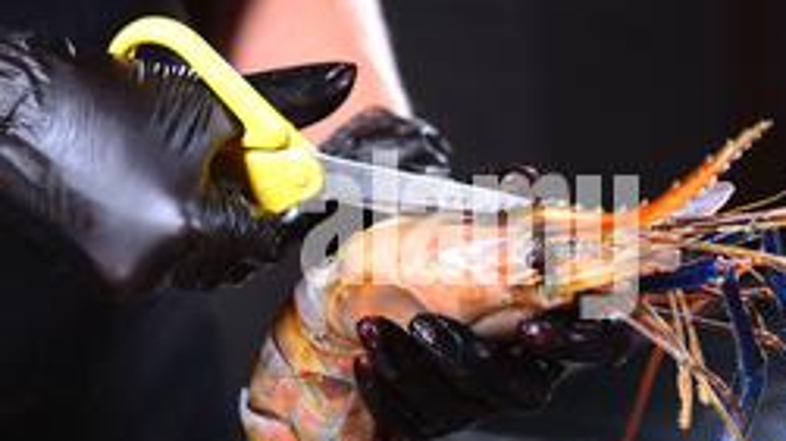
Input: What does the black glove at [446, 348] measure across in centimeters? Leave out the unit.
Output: 11
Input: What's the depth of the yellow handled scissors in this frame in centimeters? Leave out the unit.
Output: 119
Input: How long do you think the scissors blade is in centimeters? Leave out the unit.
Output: 9
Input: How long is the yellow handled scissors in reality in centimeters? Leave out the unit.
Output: 18
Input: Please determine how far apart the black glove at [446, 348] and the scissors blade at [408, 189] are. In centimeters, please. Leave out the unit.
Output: 7
